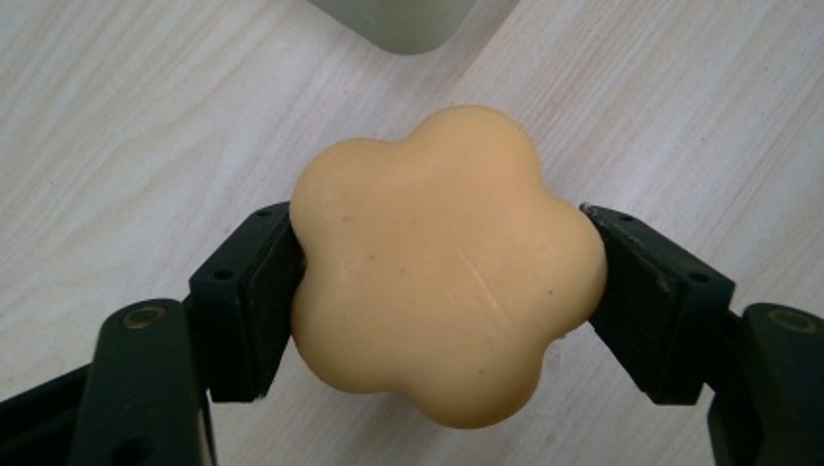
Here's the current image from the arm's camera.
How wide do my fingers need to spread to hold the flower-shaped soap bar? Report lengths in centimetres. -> Best guess: 5.7 centimetres.
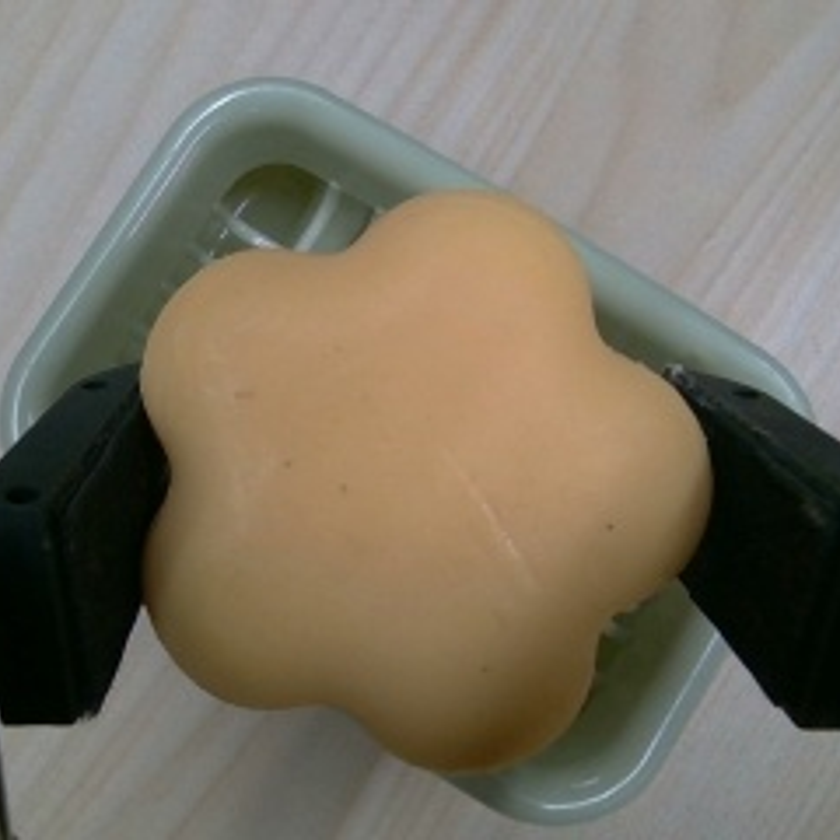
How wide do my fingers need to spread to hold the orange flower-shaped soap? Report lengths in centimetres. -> Best guess: 5.7 centimetres.
